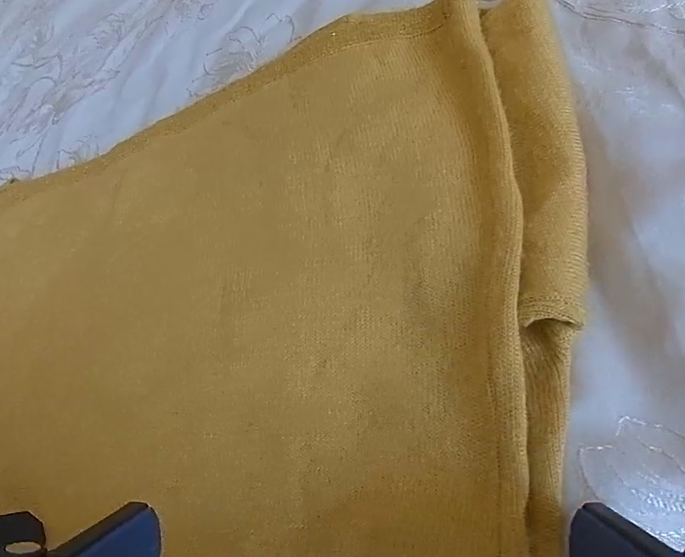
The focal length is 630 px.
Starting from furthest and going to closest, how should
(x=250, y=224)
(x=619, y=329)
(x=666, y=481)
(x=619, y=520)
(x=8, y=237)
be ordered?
(x=8, y=237) → (x=250, y=224) → (x=619, y=329) → (x=666, y=481) → (x=619, y=520)

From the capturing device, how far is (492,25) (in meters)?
0.233

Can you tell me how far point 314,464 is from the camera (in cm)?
18.5

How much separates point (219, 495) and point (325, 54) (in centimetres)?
19.0

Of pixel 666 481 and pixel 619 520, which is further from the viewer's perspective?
pixel 666 481

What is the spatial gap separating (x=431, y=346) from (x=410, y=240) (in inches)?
1.55

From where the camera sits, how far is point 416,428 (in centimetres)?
17.5

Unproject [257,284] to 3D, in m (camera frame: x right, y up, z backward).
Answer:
(-0.031, -0.002, -0.229)

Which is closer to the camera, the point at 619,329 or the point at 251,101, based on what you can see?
the point at 619,329

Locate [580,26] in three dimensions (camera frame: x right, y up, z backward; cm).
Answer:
(9.2, 10.2, -22.5)

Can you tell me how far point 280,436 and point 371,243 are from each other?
7.1 cm

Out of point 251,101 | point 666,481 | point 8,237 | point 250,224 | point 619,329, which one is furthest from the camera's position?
point 8,237

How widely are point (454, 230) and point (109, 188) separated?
0.191 metres

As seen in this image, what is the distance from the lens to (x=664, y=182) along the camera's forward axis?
0.180 m

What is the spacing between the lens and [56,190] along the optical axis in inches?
13.34

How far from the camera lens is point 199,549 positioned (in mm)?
188

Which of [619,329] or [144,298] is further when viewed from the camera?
[144,298]

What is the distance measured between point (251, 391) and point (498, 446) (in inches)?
3.47

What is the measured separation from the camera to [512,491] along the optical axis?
0.149 metres

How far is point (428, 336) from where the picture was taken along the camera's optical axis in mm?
188

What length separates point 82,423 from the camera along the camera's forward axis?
0.238 meters

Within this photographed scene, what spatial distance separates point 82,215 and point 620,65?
25.9 centimetres

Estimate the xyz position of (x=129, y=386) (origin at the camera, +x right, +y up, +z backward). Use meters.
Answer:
(-0.084, -0.040, -0.235)
